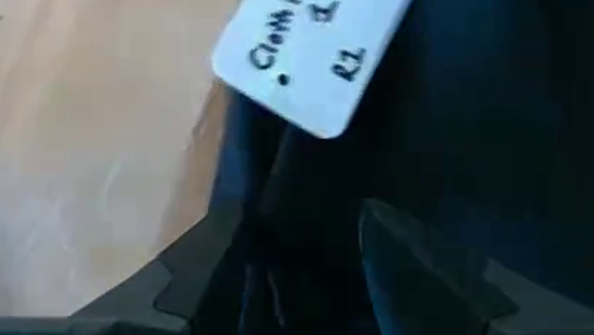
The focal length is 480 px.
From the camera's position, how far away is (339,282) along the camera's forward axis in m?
0.141

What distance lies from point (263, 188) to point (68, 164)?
0.057m

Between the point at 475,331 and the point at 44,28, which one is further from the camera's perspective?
the point at 44,28

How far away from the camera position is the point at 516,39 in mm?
145

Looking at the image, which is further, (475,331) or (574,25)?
(574,25)

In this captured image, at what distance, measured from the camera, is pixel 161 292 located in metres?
0.063

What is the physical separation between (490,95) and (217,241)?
0.331 feet

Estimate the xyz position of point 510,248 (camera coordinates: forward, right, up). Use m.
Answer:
(0.149, 0.063, -0.024)

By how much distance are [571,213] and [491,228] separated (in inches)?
0.99

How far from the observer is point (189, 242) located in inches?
3.14

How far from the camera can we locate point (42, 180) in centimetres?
13.3

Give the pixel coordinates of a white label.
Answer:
[316, 22]

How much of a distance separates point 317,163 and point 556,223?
76mm

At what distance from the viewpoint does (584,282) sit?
15.3cm

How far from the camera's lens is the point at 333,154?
0.445ft

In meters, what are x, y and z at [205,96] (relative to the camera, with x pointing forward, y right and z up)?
(0.139, -0.027, 0.021)

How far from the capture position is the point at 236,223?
3.55 inches
